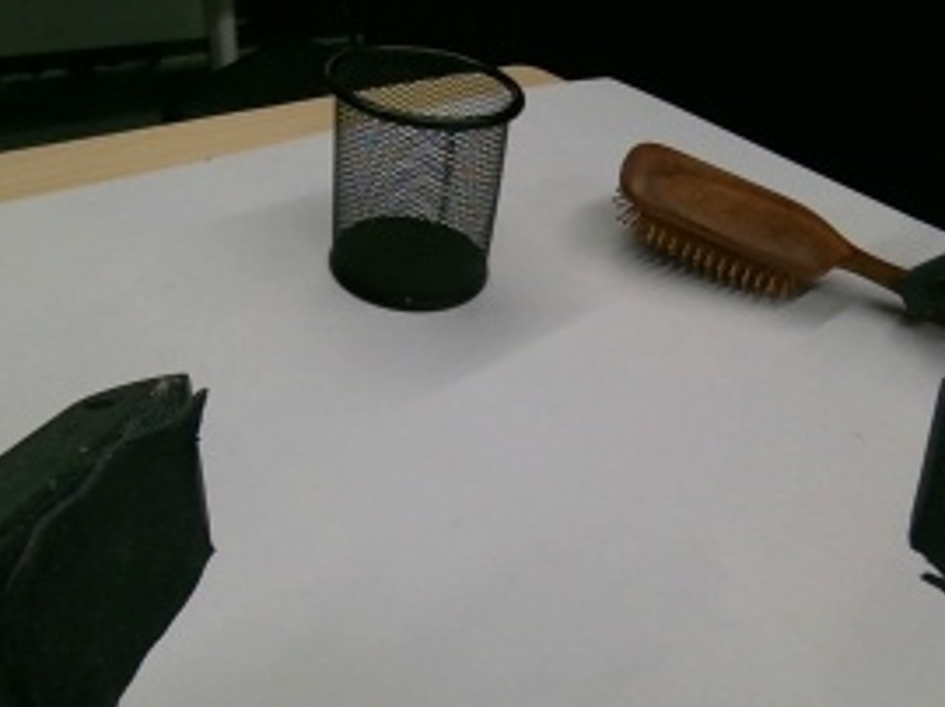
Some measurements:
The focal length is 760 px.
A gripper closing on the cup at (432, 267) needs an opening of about 7.7 cm.
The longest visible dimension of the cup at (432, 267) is 12.6 cm.
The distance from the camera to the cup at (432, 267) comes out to 36.3 cm.
